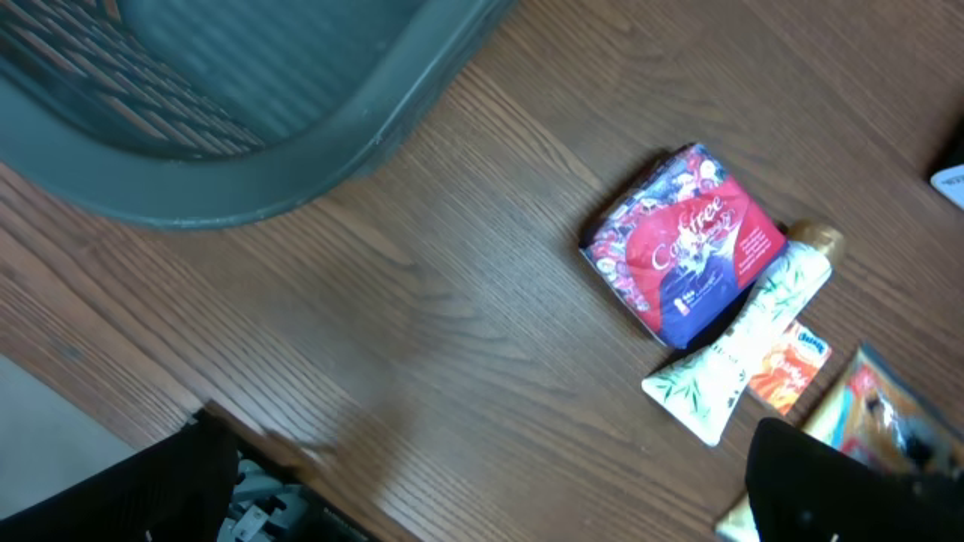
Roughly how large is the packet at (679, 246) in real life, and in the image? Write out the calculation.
Real span ≈ 13.3 cm
Edges: (622, 302), (740, 188)
Span in pixels = √((740 − 622)² + (302 − 188)²) = 164 px
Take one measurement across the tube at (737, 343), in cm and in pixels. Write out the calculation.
Real span ≈ 21.5 cm
Edges: (676, 416), (833, 230)
Span in pixels = √((833 − 676)² + (416 − 230)²) = 243 px
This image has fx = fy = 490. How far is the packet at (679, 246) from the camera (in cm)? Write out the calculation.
Distance from the camera = focal length × real span ÷ span in pixels = 490 × 13.3 ÷ 164 = 39.7 cm
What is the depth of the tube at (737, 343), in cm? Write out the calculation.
Distance from the camera = focal length × real span ÷ span in pixels = 490 × 21.5 ÷ 243 = 43.4 cm
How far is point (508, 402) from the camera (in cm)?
42.9
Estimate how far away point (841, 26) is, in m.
0.46
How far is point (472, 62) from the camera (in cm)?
41.5
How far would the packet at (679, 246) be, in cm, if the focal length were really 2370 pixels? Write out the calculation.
Distance from the camera = focal length × real span ÷ span in pixels = 2370 × 13.3 ÷ 164 = 192.2 cm
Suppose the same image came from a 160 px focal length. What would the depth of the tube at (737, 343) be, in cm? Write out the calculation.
Distance from the camera = focal length × real span ÷ span in pixels = 160 × 21.5 ÷ 243 = 14.2 cm
